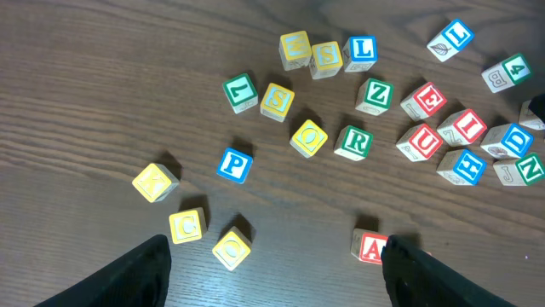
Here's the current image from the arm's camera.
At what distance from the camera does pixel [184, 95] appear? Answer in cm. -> 32.9
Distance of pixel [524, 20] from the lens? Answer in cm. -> 36.0
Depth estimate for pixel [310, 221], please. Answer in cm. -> 32.0
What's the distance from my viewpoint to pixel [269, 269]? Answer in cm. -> 31.2
